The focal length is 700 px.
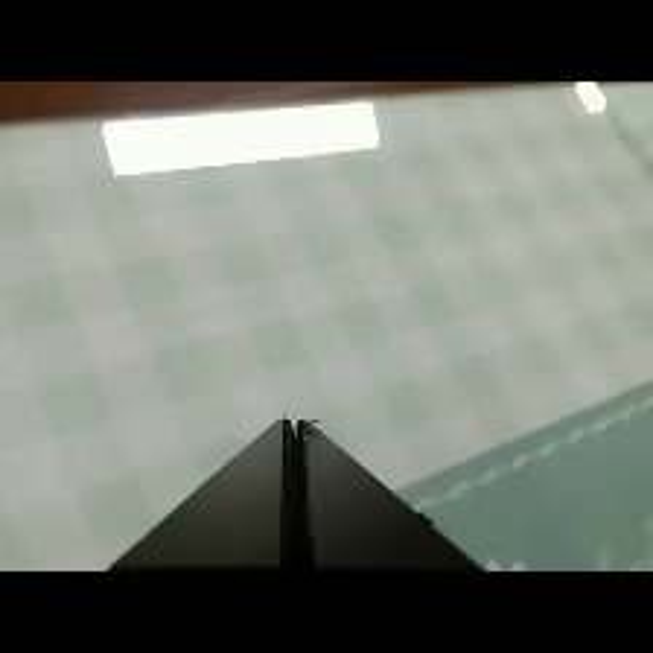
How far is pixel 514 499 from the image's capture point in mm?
544

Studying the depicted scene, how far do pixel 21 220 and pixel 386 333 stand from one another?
0.287m

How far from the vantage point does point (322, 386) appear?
0.525m

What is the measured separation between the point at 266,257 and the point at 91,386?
6.83 inches

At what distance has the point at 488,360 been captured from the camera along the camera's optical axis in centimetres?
59.8

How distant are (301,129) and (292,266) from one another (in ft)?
0.453

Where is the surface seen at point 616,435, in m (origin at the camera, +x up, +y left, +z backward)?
(-0.086, -0.273, -0.611)

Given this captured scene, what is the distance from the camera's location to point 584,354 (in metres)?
0.641

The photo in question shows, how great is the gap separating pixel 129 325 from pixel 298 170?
212 millimetres

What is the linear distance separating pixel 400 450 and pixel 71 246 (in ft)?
0.926

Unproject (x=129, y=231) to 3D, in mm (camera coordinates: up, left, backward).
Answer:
(78, 129, -516)

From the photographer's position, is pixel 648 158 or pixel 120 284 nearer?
pixel 120 284

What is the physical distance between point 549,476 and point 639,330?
0.210 metres

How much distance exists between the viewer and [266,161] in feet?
1.940

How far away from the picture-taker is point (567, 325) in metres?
0.649

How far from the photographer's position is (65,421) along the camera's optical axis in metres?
0.445

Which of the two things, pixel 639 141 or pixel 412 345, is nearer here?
pixel 412 345

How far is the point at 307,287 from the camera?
560 mm

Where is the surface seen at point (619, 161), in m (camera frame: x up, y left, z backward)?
(0.195, -0.348, -0.774)

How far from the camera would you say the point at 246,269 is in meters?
0.544
